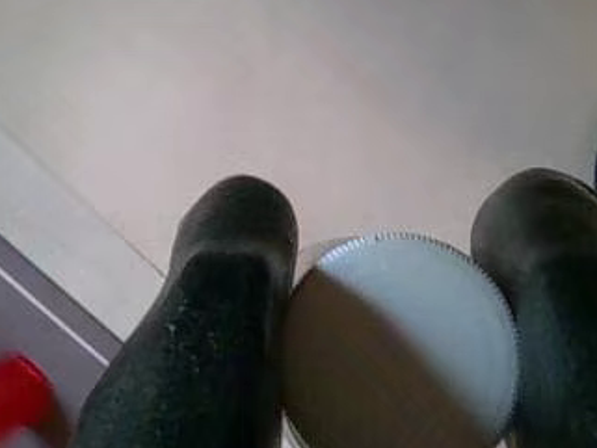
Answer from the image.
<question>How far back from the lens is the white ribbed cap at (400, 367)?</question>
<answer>Roughly 3.1in</answer>
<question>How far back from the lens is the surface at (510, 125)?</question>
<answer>Roughly 22.9in</answer>
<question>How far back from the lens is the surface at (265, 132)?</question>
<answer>Roughly 25.2in</answer>
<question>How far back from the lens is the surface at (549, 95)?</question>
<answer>Roughly 22.4in</answer>
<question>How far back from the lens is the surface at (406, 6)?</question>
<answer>Roughly 22.9in</answer>
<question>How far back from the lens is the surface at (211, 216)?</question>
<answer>Roughly 3.5in</answer>
